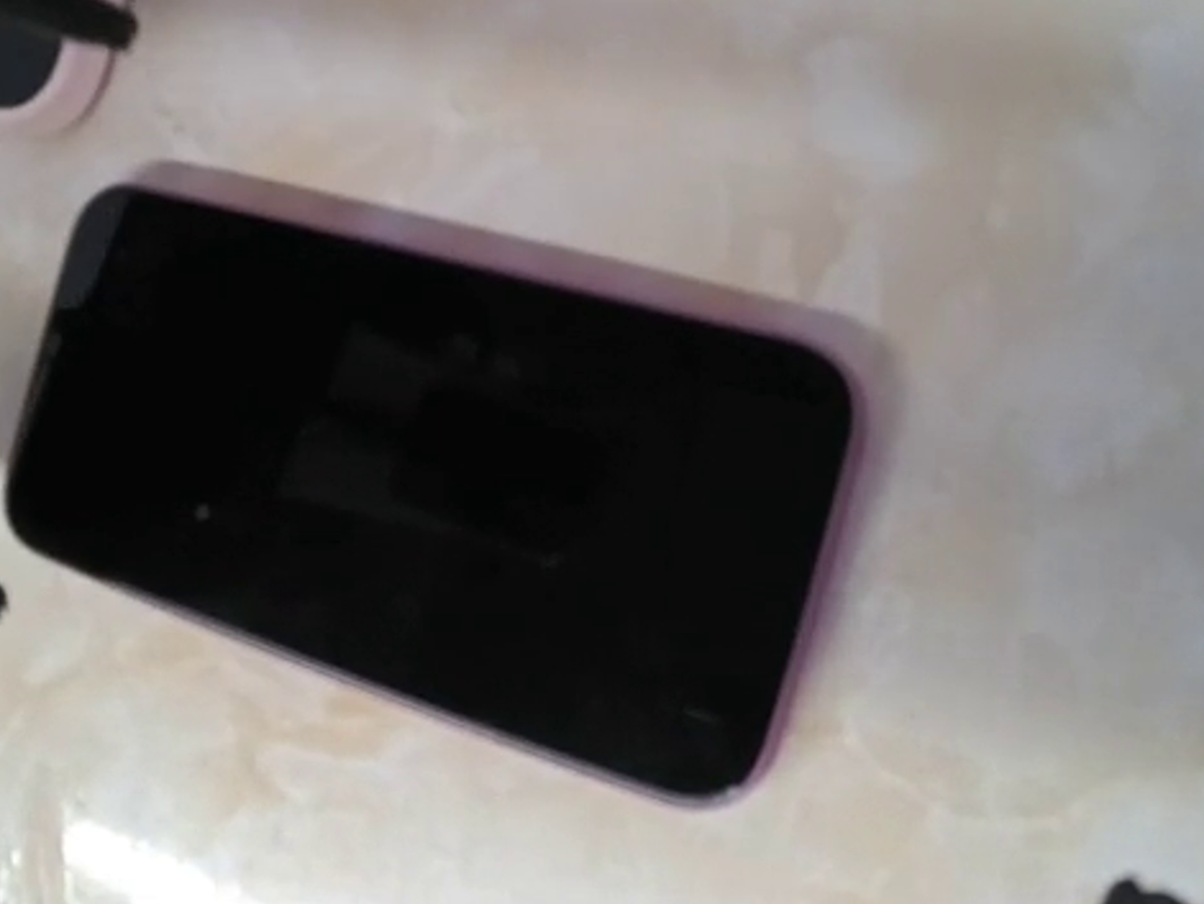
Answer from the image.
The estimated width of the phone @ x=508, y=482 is 7.5 centimeters.
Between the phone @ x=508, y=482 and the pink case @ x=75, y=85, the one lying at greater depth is the pink case.
